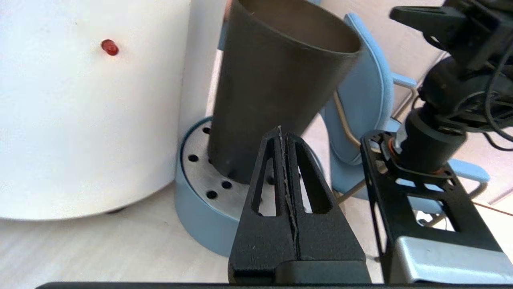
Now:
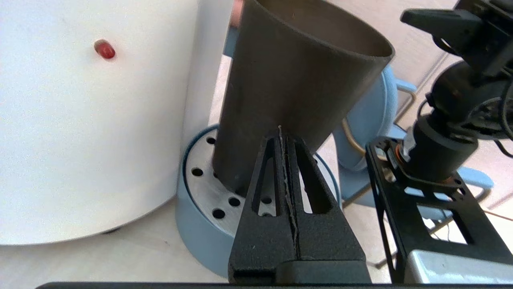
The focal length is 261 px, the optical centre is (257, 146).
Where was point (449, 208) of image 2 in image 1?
[439, 198]
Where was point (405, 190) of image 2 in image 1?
[397, 181]
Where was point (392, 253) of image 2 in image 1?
[382, 239]
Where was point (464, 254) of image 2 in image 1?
[450, 240]
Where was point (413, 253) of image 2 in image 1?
[401, 239]
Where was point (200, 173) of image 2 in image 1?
[196, 159]
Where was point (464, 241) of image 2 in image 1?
[452, 229]
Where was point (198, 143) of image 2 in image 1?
[195, 132]
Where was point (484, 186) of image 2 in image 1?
[481, 179]
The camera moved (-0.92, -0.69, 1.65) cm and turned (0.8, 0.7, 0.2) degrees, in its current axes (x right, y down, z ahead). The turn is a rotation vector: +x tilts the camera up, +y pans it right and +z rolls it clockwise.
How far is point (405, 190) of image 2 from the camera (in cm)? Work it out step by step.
Same point in image 1: (397, 181)
Lens distortion: small
Without the rotation = (397, 181) rotated by (-0.8, -0.7, -0.2) degrees = (393, 184)
Disparity in x = 393 - 405 = -12 px
Pixels from centre = 393 - 257 = 136 px
Depth = (focal length * move right - pixels from centre * move ahead) / disparity = (261 * (-0.92) - 136 * 1.65) / (-12) = (-240.12 - 224.4) / (-12) = -464.52 / (-12) = 38.7 cm
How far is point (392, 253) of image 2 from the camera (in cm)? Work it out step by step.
Same point in image 1: (382, 239)
Lens distortion: small
Without the rotation = (382, 239) rotated by (-0.8, -0.7, -0.2) degrees = (379, 242)
Disparity in x = 379 - 392 = -13 px
Pixels from centre = 379 - 257 = 122 px
Depth = (focal length * move right - pixels from centre * move ahead) / disparity = (261 * (-0.92) - 122 * 1.65) / (-13) = (-240.12 - 201.3) / (-13) = -441.42 / (-13) = 34.0 cm
